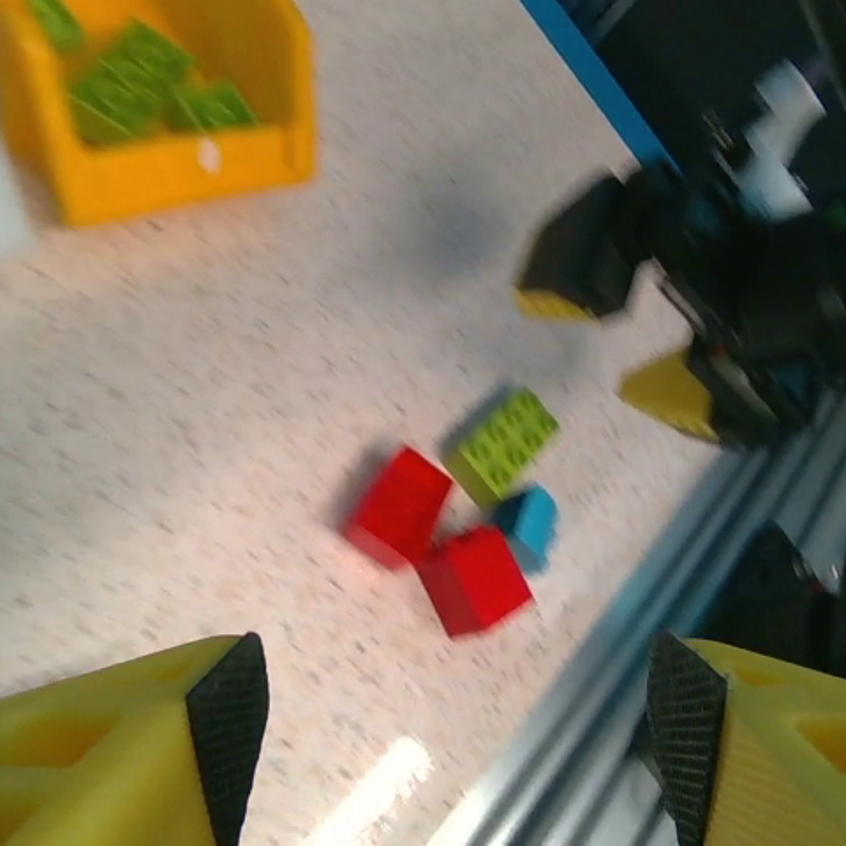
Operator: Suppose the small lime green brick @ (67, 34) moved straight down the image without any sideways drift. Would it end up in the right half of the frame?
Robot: no
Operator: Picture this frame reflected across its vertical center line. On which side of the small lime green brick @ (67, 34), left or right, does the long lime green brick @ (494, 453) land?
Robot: left
